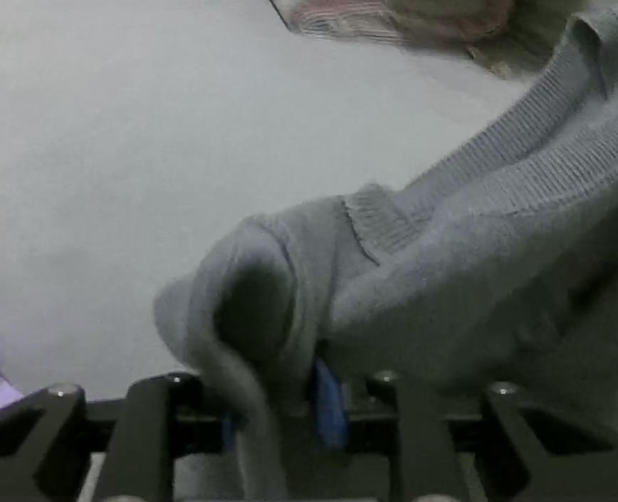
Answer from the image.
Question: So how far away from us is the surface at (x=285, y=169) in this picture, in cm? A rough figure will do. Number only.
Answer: 50

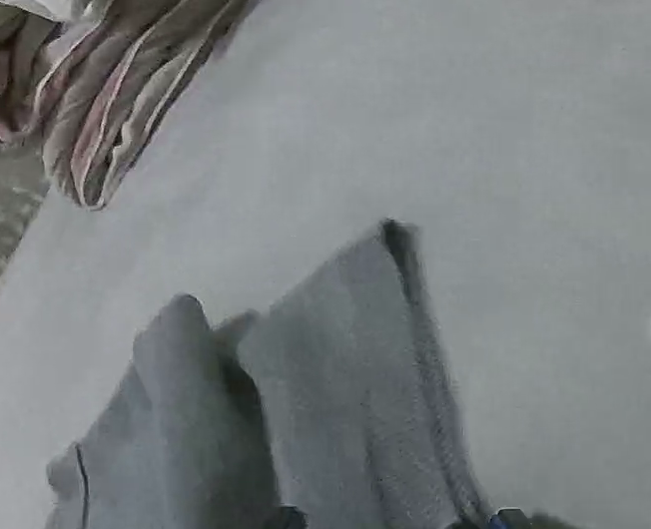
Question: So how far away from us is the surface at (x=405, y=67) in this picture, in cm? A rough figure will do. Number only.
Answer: 33

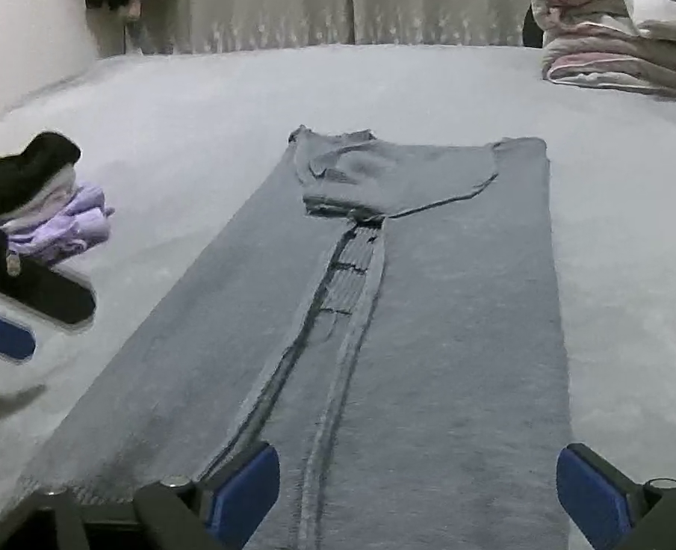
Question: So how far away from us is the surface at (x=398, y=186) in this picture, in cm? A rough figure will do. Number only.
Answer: 45

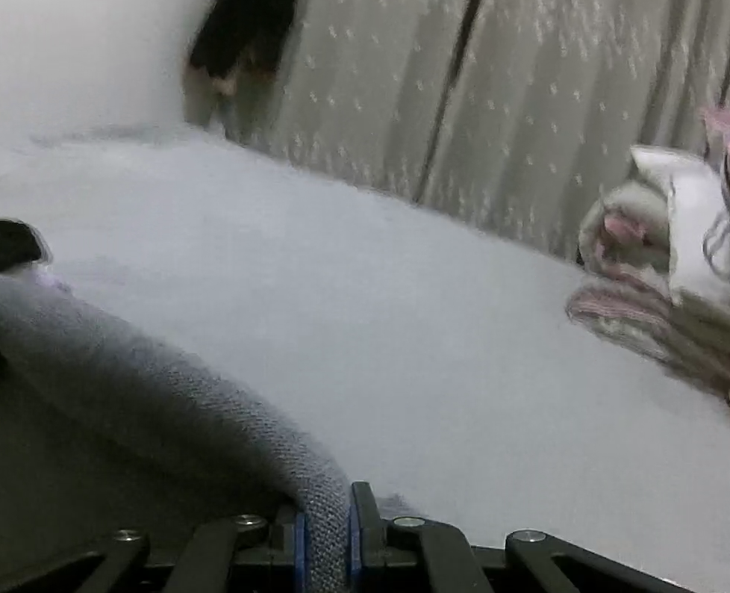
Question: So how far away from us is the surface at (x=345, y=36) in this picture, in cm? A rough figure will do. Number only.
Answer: 264

